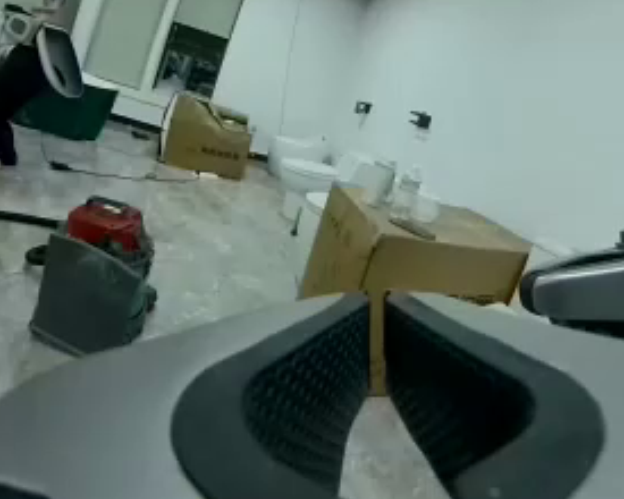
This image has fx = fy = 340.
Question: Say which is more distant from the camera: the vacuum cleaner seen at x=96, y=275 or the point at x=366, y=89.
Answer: The point at x=366, y=89.

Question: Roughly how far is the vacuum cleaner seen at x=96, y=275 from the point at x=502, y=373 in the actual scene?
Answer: 1.05 meters.

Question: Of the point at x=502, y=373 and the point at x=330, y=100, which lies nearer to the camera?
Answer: The point at x=502, y=373.

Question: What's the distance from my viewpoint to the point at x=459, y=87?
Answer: 1.93 meters.

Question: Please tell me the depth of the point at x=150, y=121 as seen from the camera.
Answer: 3.86 meters.

